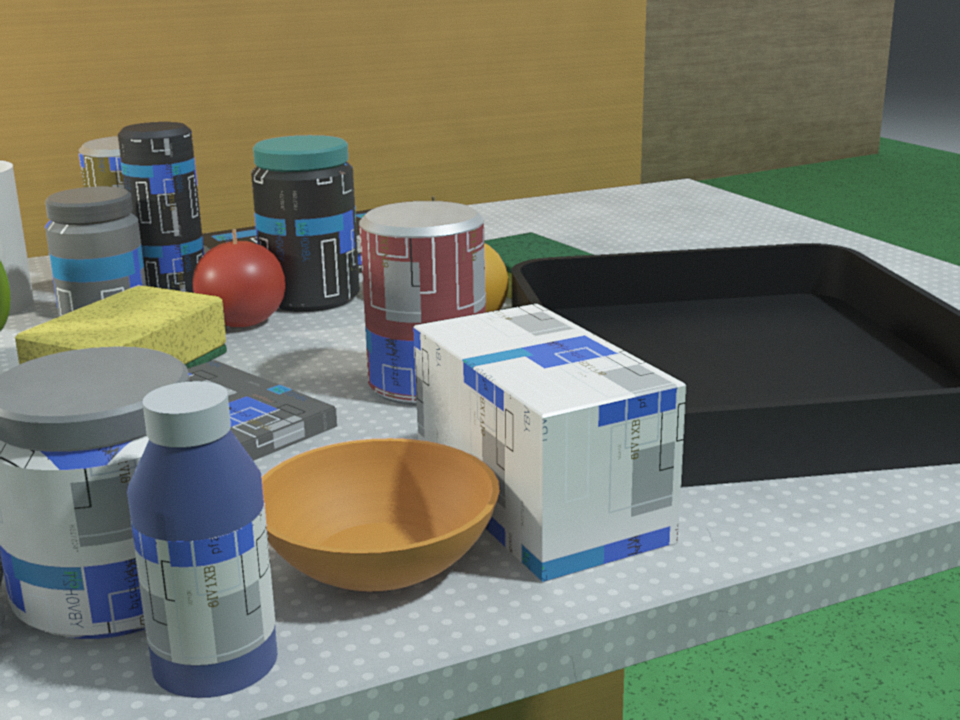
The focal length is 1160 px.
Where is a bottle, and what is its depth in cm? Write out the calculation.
Pixel: (201, 547)
Opposite edges: (184, 382), (215, 696)
Span in pixels = √((215 - 184)² + (696 - 382)²) = 316 px
True span ≈ 11.9 cm
Depth = focal length × true span / span in pixels = 1160 × 11.9 / 316 = 43.7 cm
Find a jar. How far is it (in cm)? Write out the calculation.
Pixel: (308, 218)
Opposite edges: (300, 135), (309, 311)
Span in pixels = √((309 - 300)² + (311 - 135)²) = 176 px
True span ≈ 13.1 cm
Depth = focal length × true span / span in pixels = 1160 × 13.1 / 176 = 86.3 cm
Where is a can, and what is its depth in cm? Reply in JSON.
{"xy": [164, 200], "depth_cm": 85.3}
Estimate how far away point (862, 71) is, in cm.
574.2
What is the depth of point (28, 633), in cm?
48.2
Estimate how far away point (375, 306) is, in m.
0.687
